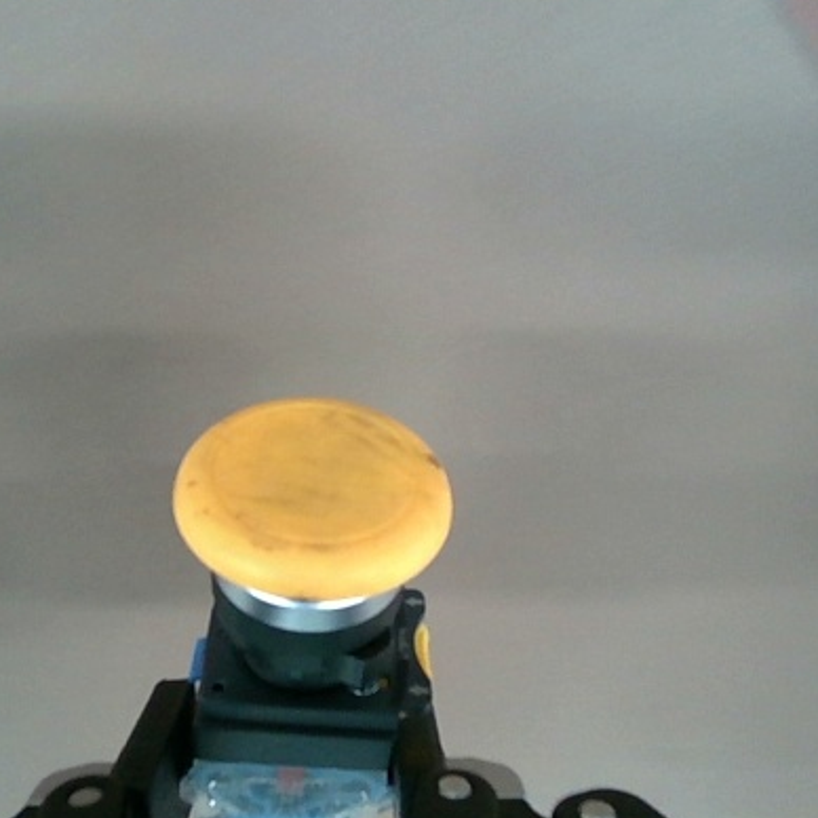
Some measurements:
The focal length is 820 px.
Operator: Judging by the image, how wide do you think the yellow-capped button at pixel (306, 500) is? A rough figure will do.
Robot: 4 cm
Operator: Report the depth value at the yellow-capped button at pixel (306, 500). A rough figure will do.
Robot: 11 cm
